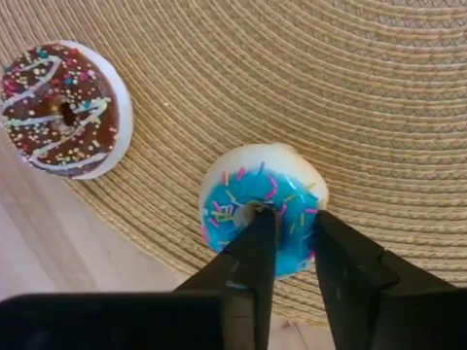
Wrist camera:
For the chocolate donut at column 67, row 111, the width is 5 centimetres.
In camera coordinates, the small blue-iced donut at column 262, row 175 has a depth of 10 centimetres.
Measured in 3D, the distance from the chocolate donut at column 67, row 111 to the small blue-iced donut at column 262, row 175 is 7 centimetres.
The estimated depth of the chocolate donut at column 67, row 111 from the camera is 11 centimetres.
